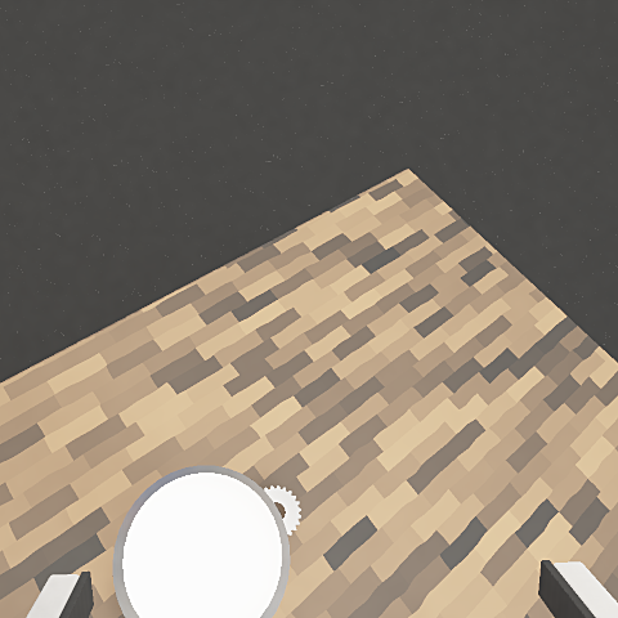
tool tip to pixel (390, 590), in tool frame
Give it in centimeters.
Right: 6.2 cm, then down: 13.3 cm, then forward: 15.6 cm.
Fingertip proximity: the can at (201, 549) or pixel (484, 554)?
The can at (201, 549).
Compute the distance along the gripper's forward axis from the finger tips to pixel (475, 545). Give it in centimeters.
17.9 cm.
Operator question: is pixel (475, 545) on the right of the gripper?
Yes.
